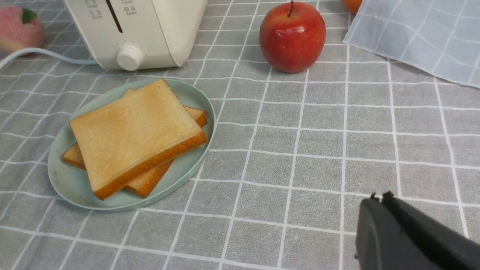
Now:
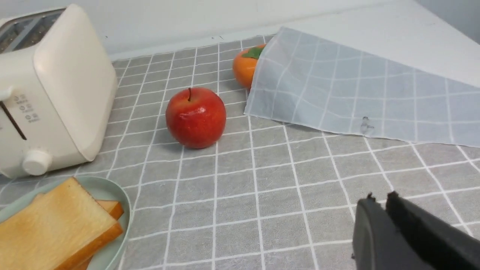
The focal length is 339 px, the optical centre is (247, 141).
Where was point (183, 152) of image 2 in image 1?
[270, 73]
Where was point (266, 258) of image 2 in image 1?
[346, 200]
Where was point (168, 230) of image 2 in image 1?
[248, 149]
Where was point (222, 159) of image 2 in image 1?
[311, 88]
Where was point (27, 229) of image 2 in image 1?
[118, 120]
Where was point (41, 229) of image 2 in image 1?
[131, 123]
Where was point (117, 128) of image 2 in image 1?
[206, 37]
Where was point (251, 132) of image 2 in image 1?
[348, 64]
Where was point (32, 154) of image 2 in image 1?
[126, 49]
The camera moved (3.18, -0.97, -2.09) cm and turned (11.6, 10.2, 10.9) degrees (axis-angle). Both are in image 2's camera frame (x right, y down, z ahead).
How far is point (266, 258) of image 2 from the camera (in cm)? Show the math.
In image 1: (346, 200)
Lens distortion: small
With the camera's turn undone = (346, 200) rotated by (-11.6, -10.2, -10.9) degrees = (303, 255)
Parallax in x = 303 - 266 = 37 px
Pixels from centre = 303 - 247 = 56 px
Depth = (focal length · move right - pixels from centre · move ahead) / parallax = (339 · 3.18 - 56 · (-2.09)) / 37 = (1078.02 - (-117.04)) / 37 = 1195.06 / 37 = 32.3 cm
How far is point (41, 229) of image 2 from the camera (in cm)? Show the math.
In image 1: (131, 123)
Lens distortion: small
With the camera's turn undone = (131, 123) rotated by (-11.6, -10.2, -10.9) degrees = (61, 224)
Parallax in x = 61 - 41 = 20 px
Pixels from centre = 61 - 247 = -186 px
Depth = (focal length · move right - pixels from centre · move ahead) / parallax = (339 · 3.18 - (-186) · (-2.09)) / 20 = (1078.02 - 388.74) / 20 = 689.28 / 20 = 34.5 cm
